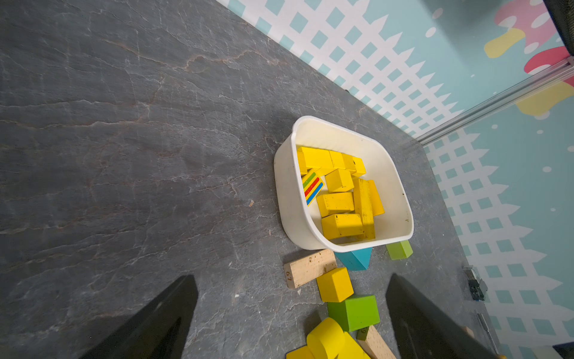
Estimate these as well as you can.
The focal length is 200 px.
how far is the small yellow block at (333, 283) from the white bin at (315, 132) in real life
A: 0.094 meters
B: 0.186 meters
B: 0.186 meters
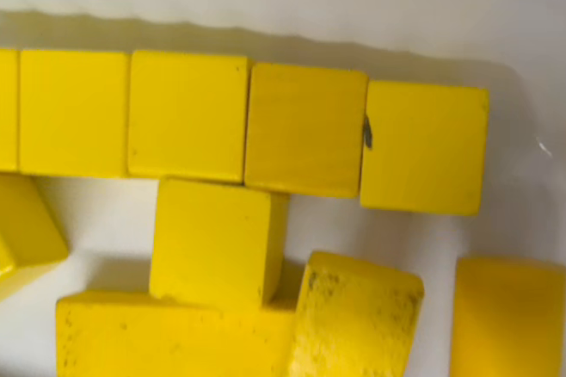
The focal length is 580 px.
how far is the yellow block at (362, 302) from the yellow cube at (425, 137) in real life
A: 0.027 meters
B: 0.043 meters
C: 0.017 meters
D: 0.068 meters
B: 0.043 meters
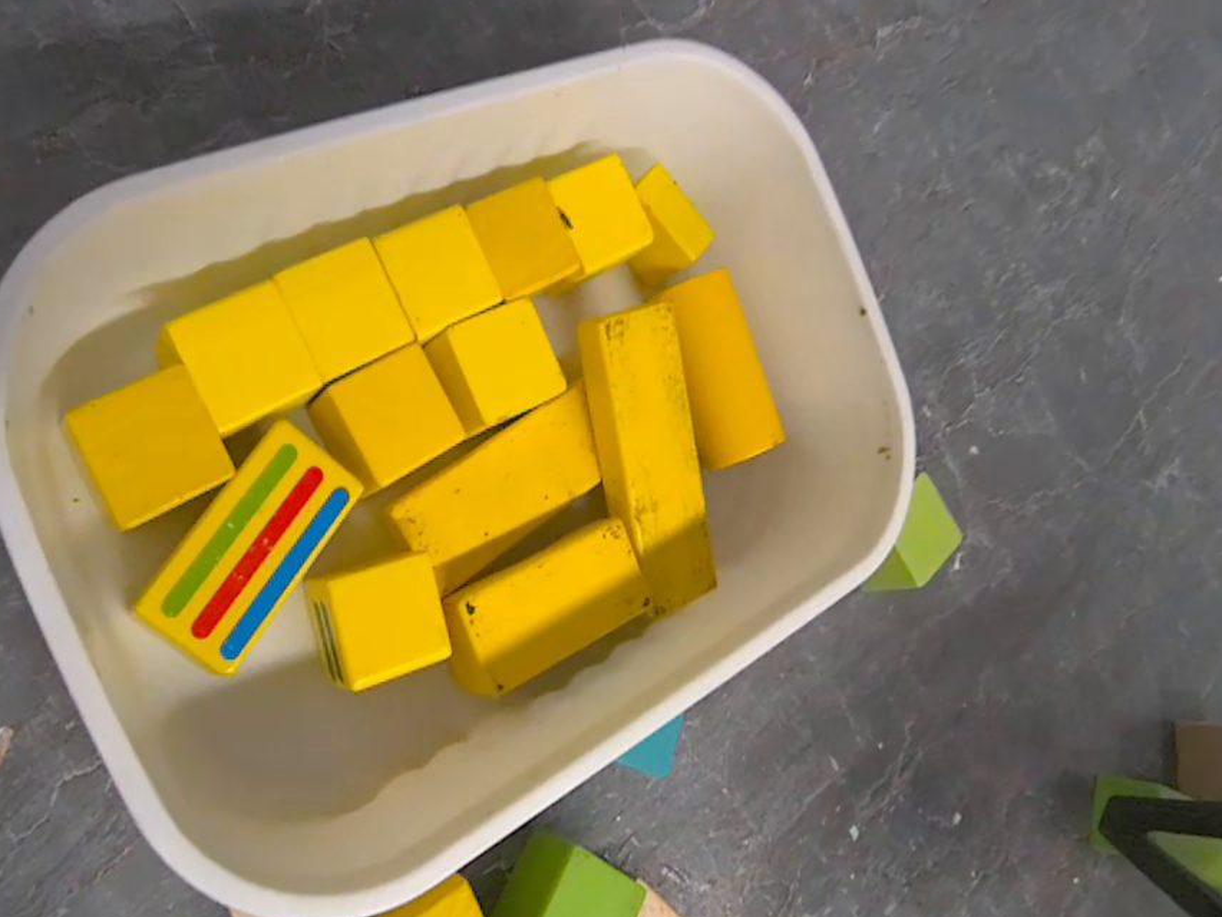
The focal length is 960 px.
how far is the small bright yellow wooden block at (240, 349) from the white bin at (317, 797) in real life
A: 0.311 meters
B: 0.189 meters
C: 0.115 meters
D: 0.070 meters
C: 0.115 meters
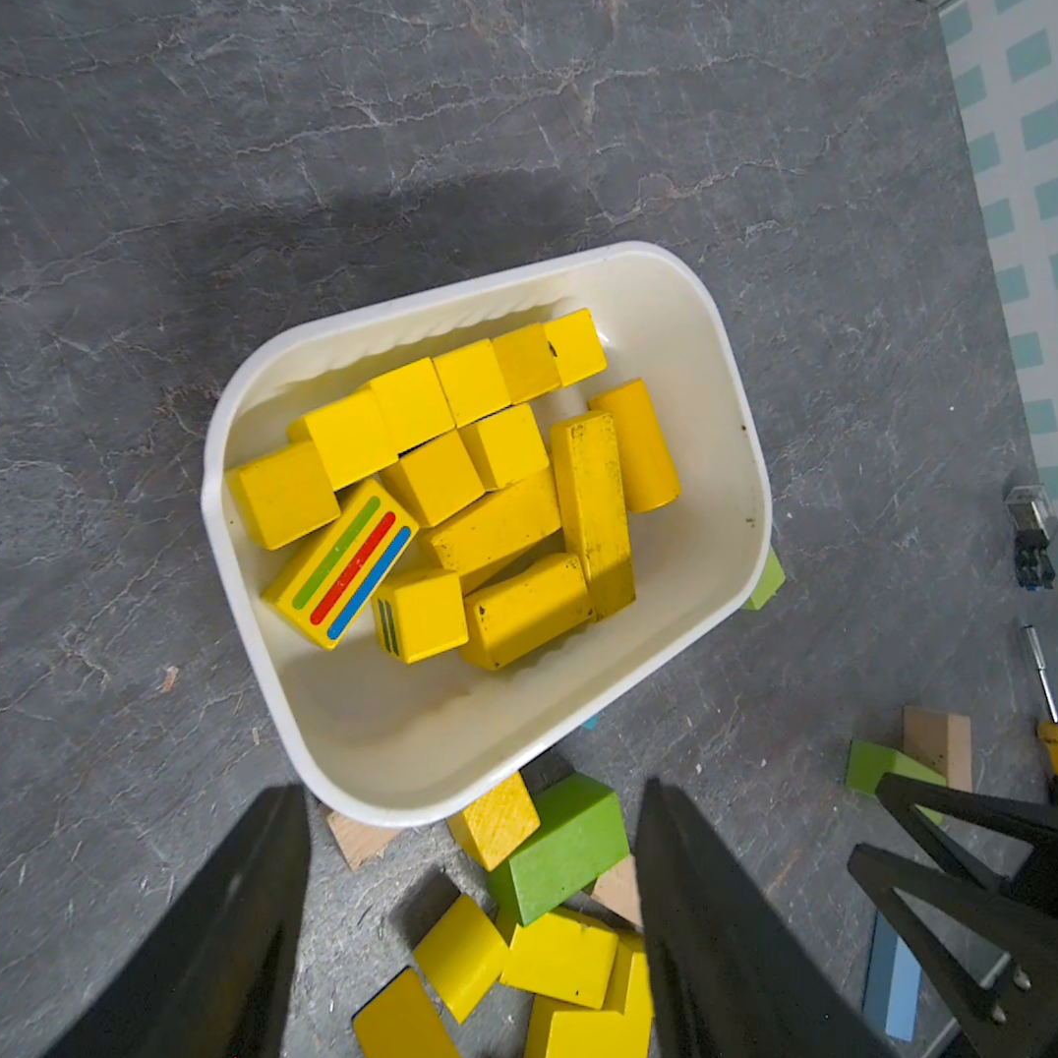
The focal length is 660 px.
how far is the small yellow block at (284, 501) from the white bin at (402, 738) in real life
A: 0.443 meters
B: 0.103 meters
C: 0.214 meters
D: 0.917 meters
B: 0.103 meters
